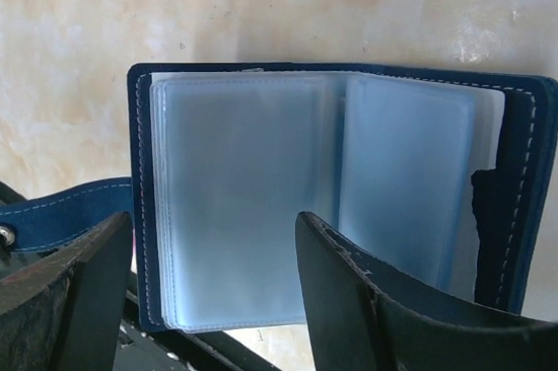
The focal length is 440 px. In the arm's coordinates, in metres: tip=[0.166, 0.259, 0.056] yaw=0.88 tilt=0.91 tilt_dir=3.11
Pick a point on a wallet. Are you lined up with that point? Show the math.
Wallet: at (406, 151)
Going straight down, the gripper lands at: (216, 219)
Gap right in the image: about 0.056 m
Gap up in the image: about 0.028 m
Image right, in the arm's axes = (cos(yaw), sin(yaw)) = (cos(0.88), sin(0.88)) = (0.637, 0.771)
Image up, in the arm's axes = (-sin(yaw), cos(yaw)) = (-0.771, 0.637)
Move = gap right * image right + gap up * image up = 0.056 * (0.637, 0.771) + 0.028 * (-0.771, 0.637) = (0.014, 0.061) m
Target = tip + move = (0.166, 0.259) + (0.014, 0.061) = (0.180, 0.320) m
Distance to move = sqrt(0.014^2 + 0.061^2) = 0.063 m
Lined up (within 0.02 m)? 0.063 >= 0.02, so no
